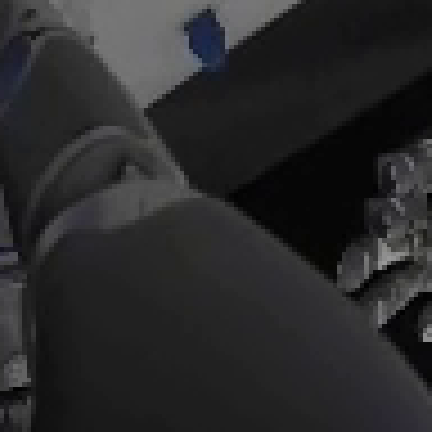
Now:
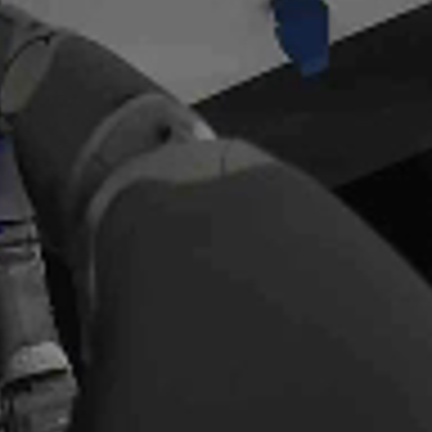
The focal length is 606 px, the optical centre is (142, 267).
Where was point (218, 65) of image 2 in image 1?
[161, 69]
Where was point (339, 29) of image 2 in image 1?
[233, 38]
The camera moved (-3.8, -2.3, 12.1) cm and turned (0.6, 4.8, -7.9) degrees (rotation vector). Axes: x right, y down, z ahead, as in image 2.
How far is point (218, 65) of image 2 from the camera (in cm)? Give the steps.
Match in image 1: (161, 69)
Lens distortion: too large to triangulate
Estimated depth ≈ 25.4 cm
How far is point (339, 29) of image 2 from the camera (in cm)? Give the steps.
Match in image 1: (233, 38)
Lens distortion: too large to triangulate
Estimated depth ≈ 25.7 cm
